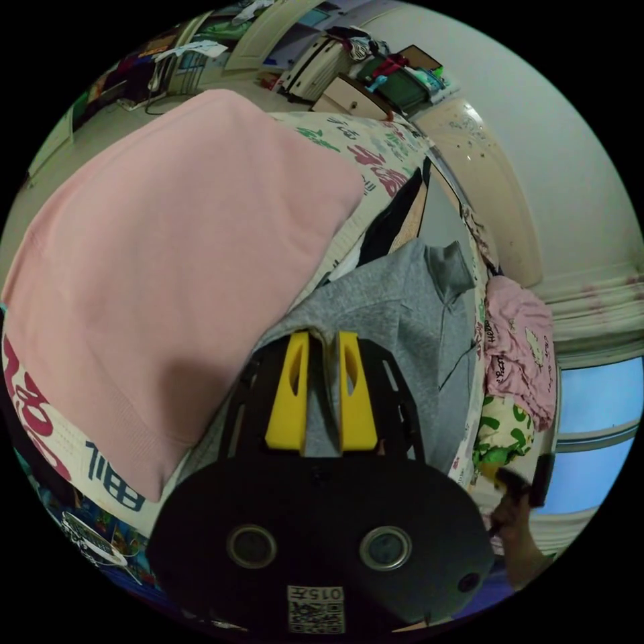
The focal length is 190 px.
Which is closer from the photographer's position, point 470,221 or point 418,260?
point 418,260

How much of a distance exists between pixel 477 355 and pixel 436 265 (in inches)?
24.78

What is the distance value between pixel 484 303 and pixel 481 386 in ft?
1.975

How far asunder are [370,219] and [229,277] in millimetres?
334

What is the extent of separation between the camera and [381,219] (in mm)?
378

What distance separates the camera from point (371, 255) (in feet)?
1.120

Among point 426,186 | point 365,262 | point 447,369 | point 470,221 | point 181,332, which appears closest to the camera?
point 181,332

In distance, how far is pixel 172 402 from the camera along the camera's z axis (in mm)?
115

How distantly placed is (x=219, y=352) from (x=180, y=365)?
0.034 m

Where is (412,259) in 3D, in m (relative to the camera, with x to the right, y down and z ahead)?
(0.211, -0.167, 0.407)

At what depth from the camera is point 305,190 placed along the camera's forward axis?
0.193m

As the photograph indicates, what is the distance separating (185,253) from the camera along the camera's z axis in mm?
131

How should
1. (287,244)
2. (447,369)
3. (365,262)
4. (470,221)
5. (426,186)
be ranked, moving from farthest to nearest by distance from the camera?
(470,221)
(426,186)
(447,369)
(365,262)
(287,244)

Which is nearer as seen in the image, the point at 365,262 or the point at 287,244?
the point at 287,244

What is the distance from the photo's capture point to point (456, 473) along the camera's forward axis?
1.957 feet

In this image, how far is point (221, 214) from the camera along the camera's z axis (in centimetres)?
14.8

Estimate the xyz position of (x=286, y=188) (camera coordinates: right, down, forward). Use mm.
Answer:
(-45, -168, 186)

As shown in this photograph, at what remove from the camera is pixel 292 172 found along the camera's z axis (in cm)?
18.9

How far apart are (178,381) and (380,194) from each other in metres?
0.533

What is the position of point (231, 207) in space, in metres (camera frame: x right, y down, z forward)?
(-0.094, -0.123, 0.153)

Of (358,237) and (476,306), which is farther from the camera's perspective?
(476,306)

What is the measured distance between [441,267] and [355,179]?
1.147 feet

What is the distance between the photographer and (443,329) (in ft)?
1.557
